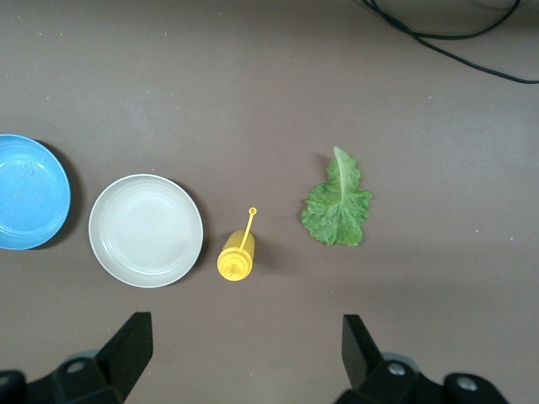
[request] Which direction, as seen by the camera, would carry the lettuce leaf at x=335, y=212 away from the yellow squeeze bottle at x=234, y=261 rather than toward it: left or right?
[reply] Right
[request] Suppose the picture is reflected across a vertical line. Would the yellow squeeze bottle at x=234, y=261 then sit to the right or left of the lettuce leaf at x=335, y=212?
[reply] Right
